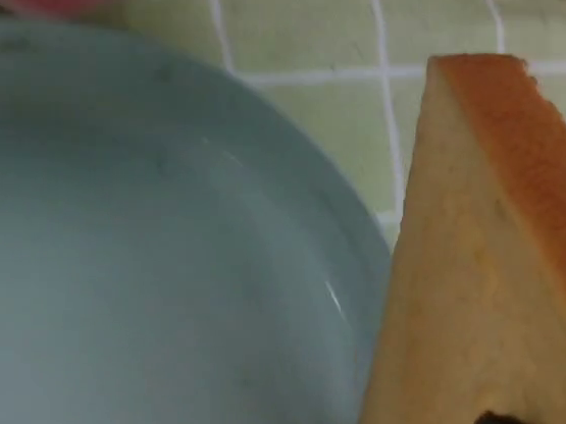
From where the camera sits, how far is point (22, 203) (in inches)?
7.36

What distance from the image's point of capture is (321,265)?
0.225 metres

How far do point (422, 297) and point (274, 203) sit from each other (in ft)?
0.244

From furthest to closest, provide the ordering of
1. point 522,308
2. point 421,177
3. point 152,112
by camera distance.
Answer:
point 152,112, point 421,177, point 522,308

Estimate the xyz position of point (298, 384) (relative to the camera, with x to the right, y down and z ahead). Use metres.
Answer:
(0.004, 0.042, 0.223)

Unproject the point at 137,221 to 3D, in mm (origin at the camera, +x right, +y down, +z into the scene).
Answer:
(-32, 2, 203)

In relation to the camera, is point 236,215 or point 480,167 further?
point 236,215

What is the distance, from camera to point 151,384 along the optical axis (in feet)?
0.657

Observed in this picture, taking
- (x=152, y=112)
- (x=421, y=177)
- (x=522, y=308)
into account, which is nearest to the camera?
(x=522, y=308)

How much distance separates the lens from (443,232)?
138 mm

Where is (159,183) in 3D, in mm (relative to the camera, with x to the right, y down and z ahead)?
(-28, -6, 205)

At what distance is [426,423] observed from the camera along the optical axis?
0.490 ft

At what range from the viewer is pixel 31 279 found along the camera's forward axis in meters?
0.186

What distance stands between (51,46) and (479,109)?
3.56 inches

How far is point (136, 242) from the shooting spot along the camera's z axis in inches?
7.97

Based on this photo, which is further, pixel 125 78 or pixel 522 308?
pixel 125 78

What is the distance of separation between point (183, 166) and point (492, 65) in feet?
0.279

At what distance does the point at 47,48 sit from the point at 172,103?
30 mm

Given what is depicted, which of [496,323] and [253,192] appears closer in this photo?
[496,323]

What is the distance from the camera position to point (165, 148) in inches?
7.98

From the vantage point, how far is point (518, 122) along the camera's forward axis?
0.127m

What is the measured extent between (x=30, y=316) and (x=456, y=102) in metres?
0.099
